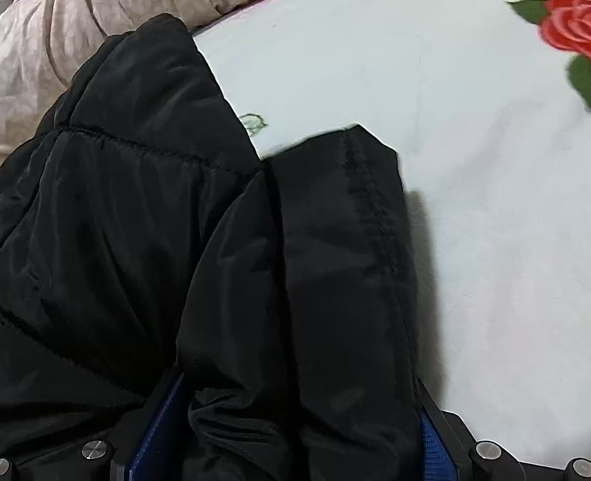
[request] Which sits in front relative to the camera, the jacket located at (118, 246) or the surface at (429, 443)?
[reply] surface at (429, 443)
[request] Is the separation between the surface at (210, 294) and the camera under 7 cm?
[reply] No
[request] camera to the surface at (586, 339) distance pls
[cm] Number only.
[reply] 7.9
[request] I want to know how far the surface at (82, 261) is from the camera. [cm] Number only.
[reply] 10.4
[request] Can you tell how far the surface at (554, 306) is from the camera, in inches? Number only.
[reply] 3.5
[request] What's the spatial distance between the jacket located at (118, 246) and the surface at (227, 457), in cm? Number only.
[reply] 7.3
